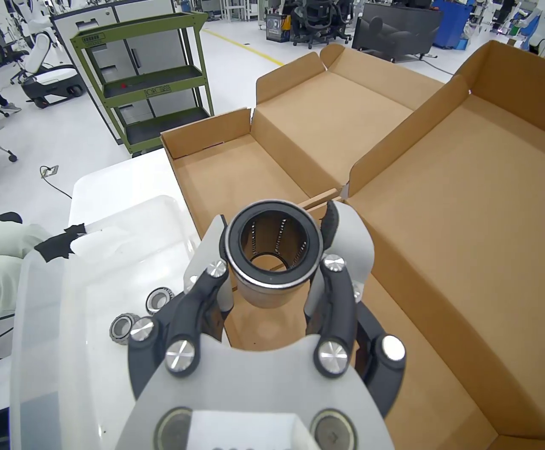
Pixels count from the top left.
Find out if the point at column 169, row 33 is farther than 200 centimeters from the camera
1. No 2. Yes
1
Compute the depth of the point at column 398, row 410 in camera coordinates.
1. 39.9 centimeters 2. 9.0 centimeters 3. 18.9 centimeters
3
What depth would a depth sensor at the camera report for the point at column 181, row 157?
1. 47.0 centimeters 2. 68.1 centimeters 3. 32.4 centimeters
1
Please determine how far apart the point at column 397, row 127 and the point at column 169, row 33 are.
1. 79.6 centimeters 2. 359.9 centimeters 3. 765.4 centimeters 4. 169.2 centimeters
4
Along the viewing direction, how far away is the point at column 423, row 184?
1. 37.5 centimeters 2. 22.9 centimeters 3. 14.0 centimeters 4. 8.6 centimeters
2
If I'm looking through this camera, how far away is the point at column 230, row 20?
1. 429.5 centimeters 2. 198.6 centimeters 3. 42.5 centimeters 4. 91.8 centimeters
1
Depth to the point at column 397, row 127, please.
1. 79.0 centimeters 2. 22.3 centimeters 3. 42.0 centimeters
2
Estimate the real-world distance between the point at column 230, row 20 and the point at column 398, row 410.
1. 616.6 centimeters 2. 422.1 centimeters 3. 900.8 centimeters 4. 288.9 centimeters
1
